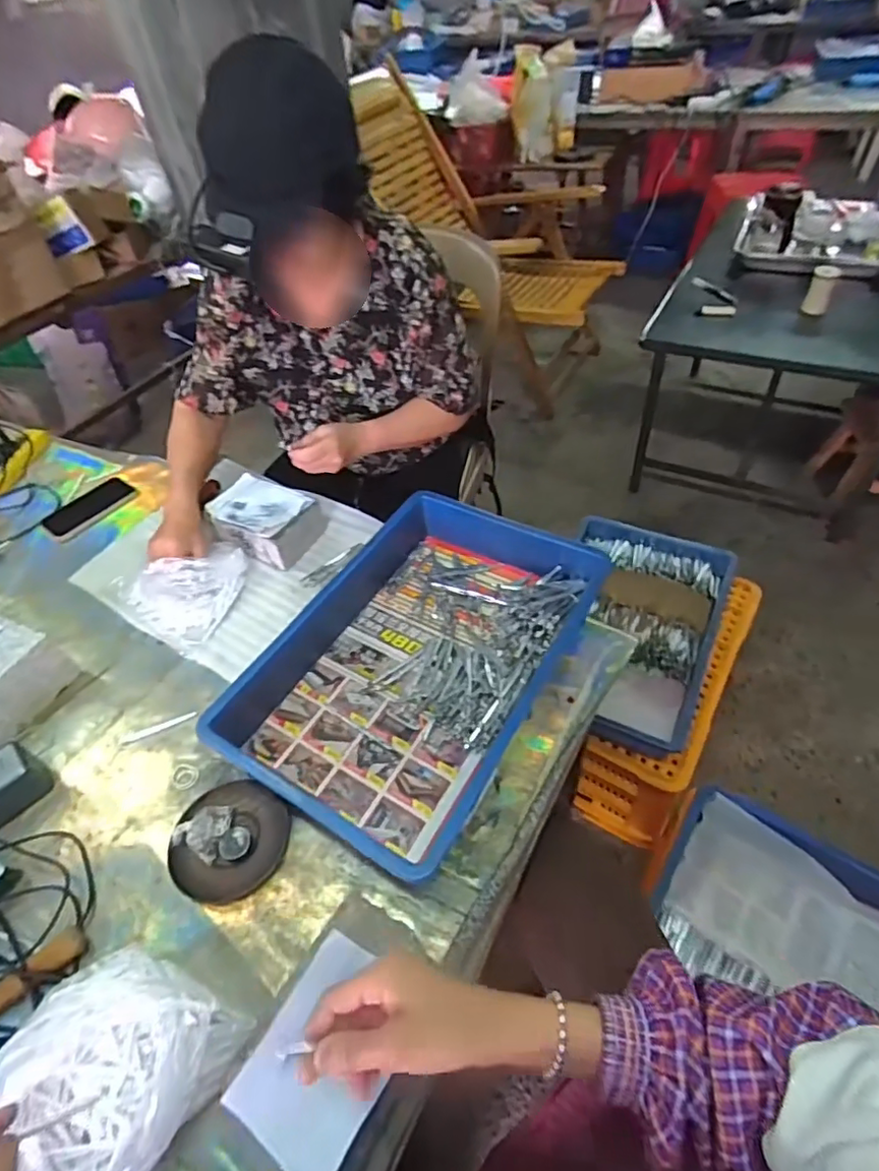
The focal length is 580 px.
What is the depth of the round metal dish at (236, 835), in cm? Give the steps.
Edges: (230, 781), (230, 904)
True size ≈ 12.4 cm
Size in the image = 904 - 781 = 123 px
Depth = focal length · true size / size in the image = 580 · 12.4 / 123 = 58.5 cm
